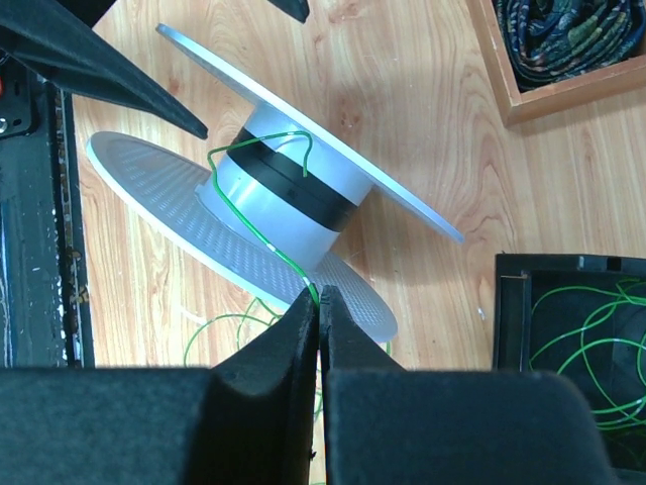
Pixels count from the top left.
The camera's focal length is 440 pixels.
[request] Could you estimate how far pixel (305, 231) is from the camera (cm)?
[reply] 20.6 cm
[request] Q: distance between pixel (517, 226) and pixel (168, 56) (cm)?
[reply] 34.2 cm
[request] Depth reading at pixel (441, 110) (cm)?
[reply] 33.1 cm
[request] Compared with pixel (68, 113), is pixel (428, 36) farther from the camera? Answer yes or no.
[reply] no
